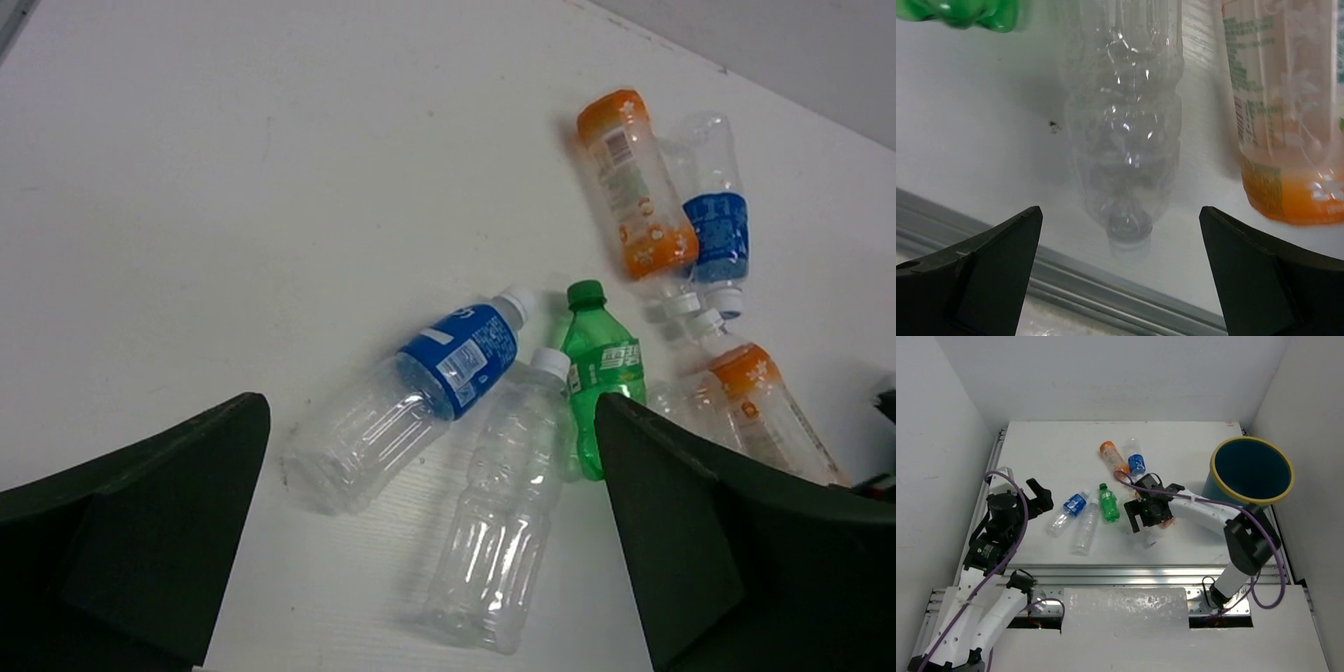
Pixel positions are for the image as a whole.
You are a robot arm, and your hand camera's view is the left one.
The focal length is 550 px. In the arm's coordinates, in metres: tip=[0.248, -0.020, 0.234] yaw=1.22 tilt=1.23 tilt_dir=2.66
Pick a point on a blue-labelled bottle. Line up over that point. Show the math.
Blue-labelled bottle: at (420, 392)
Where the gripper would land: (325, 477)
Offset right in the image ≈ 0.057 m
Offset up in the image ≈ 0.056 m
Image right, in the arm's axes = (cos(yaw), sin(yaw)) = (cos(1.22), sin(1.22)) = (0.344, 0.939)
Image up, in the arm's axes = (-sin(yaw), cos(yaw)) = (-0.939, 0.344)
Move = offset right · image right + offset up · image up = 0.057 · (0.344, 0.939) + 0.056 · (-0.939, 0.344) = (-0.033, 0.073) m
Target = tip + move = (0.248, -0.020) + (-0.033, 0.073) = (0.215, 0.053) m
Length of the move = √((-0.033)² + 0.073²) = 0.080 m
Lined up to begin with (within 0.02 m)? 0.080 ≥ 0.02, so no
